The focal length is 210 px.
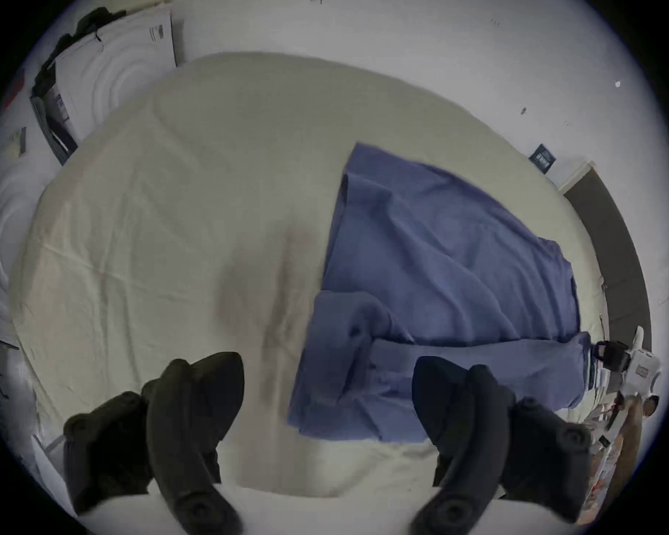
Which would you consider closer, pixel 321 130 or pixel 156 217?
pixel 156 217

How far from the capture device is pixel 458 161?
1.004ft

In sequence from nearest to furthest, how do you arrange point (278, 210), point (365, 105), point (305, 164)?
point (278, 210) → point (305, 164) → point (365, 105)

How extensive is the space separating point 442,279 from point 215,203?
0.235 metres

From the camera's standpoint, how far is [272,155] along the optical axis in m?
0.210

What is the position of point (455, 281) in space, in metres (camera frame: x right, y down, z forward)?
(0.125, 0.014, 0.189)

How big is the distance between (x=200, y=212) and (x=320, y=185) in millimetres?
125

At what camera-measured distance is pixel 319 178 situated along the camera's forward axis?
20.8 centimetres

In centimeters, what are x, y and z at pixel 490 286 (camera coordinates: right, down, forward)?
(19.3, 2.3, 20.7)

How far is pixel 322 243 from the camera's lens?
0.180 meters

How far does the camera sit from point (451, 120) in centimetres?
43.1

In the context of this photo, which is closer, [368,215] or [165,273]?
[165,273]

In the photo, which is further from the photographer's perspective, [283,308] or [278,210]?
[278,210]

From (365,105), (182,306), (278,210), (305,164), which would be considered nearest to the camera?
(182,306)

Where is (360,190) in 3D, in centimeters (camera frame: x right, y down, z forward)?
(2.7, -7.9, 20.1)

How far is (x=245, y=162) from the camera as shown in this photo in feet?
0.651

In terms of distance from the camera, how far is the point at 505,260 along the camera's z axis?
22.8 cm

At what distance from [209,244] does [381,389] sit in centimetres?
19.0

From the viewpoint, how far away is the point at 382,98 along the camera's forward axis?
14.24 inches

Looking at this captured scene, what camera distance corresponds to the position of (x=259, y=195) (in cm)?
18.5

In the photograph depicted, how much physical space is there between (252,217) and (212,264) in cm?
5.6

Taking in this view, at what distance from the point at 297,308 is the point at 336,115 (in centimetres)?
30.2

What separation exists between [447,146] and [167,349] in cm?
50.7
